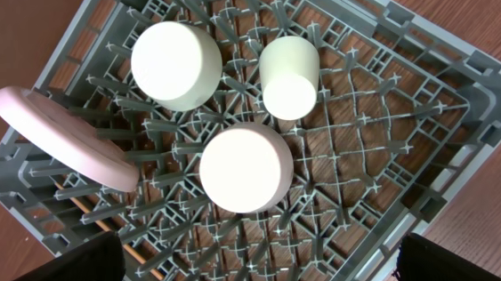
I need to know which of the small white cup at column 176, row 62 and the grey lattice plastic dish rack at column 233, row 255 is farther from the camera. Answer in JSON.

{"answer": "grey lattice plastic dish rack"}

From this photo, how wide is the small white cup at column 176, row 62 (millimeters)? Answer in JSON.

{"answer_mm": 112}

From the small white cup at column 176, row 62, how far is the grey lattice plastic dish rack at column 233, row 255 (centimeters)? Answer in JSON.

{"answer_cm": 28}

